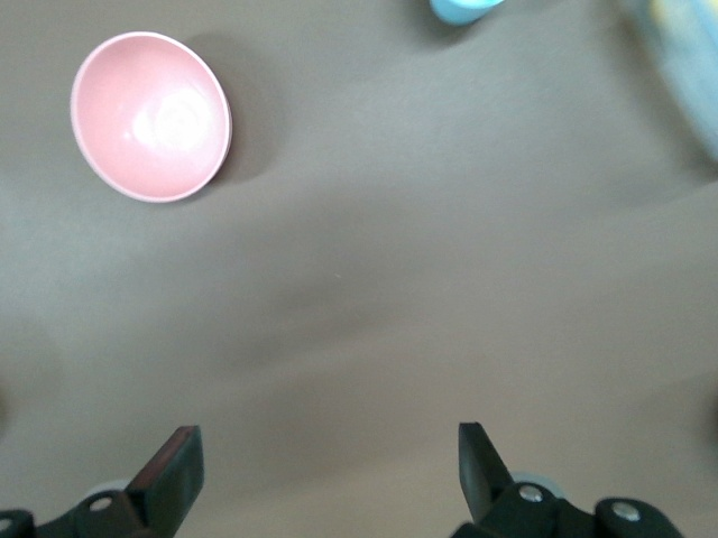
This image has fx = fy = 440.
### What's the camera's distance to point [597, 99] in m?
0.388

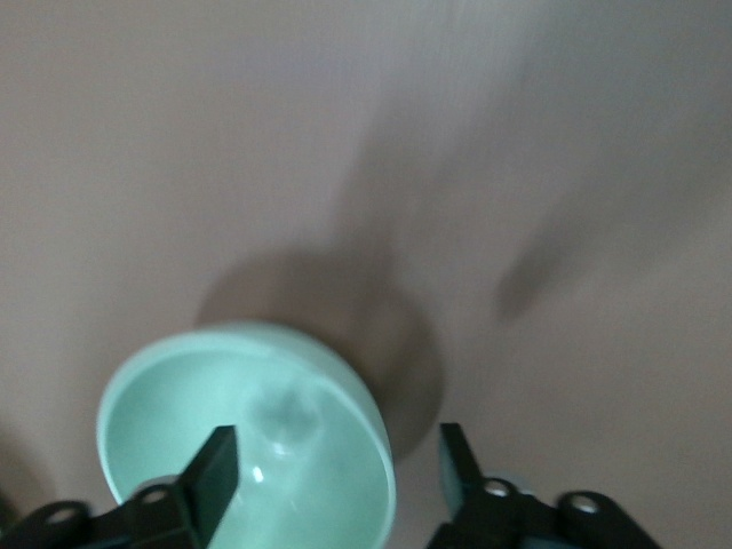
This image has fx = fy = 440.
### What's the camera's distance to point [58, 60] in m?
0.200

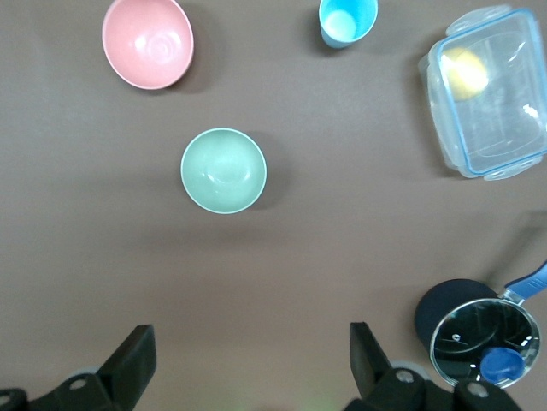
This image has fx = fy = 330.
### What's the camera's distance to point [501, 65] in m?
0.494

